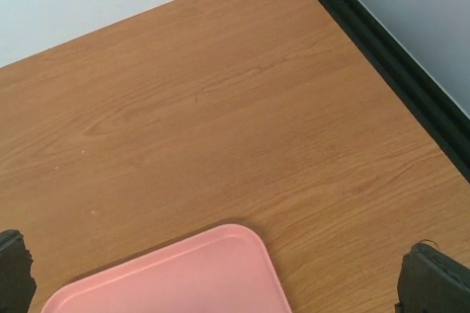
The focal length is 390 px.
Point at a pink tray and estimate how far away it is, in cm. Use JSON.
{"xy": [203, 297], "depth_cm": 34.4}
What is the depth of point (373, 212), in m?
0.36
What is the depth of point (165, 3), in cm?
60.5
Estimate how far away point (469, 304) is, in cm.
6.6
